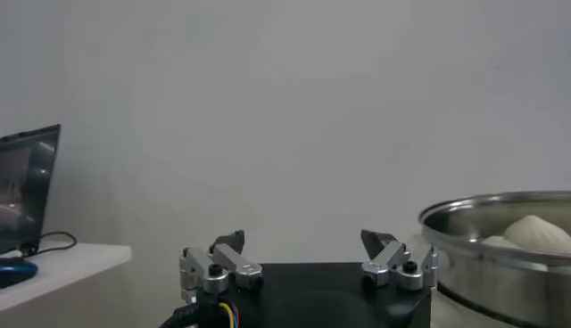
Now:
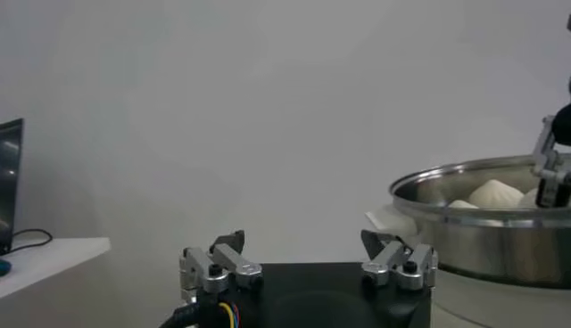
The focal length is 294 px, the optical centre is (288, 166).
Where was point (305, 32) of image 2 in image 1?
[335, 53]
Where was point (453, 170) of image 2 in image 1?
[488, 201]
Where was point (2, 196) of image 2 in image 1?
[35, 198]
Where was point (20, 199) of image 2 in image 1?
[51, 201]
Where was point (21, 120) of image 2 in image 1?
[59, 126]
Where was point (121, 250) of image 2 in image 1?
[140, 258]
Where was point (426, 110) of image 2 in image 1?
[457, 137]
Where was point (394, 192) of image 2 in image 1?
[424, 222]
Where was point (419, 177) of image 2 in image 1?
[451, 206]
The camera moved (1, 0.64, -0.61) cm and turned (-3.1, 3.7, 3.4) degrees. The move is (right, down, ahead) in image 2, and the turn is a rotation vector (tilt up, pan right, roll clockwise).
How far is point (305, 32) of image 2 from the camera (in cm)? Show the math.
Match in image 1: (335, 53)
Lens distortion: small
Corrected for the turn = (335, 53) rotated by (3.1, -3.7, -3.4) degrees = (309, 33)
Disparity in x = 309 - 305 = 4 px, too small to triangulate
Depth ≈ 65.9 cm
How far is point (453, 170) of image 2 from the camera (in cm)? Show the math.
Match in image 1: (488, 201)
Lens distortion: small
Corrected for the turn = (488, 201) rotated by (3.1, -3.7, -3.4) degrees = (462, 173)
Disparity in x = 462 - 453 = 9 px, too small to triangulate
Depth ≈ 50.5 cm
